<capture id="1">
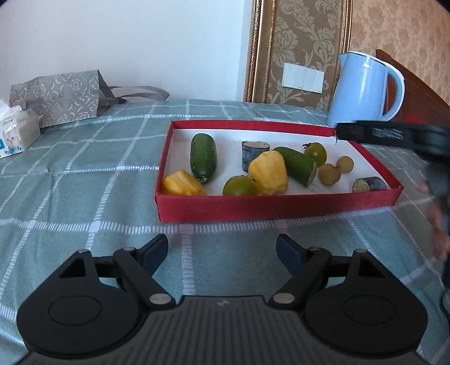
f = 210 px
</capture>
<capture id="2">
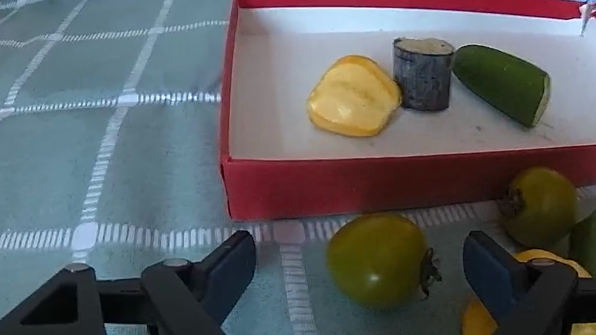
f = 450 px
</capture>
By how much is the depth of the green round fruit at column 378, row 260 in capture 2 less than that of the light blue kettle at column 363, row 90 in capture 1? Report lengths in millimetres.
266 millimetres.
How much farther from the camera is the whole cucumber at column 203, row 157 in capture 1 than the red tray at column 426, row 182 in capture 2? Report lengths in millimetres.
51 millimetres.
